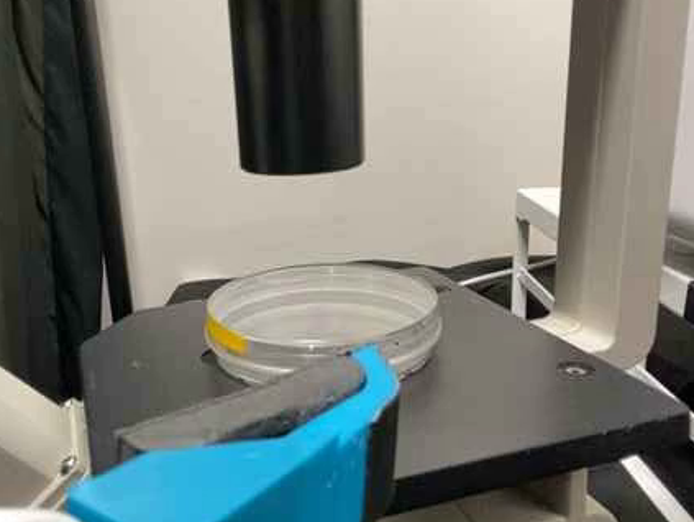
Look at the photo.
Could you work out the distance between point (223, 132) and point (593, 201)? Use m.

Roughly 0.735 metres

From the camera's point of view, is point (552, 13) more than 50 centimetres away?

Yes

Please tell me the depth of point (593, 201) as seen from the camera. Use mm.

Roughly 308 millimetres

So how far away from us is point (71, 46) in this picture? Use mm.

Roughly 911 millimetres

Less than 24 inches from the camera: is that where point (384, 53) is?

No

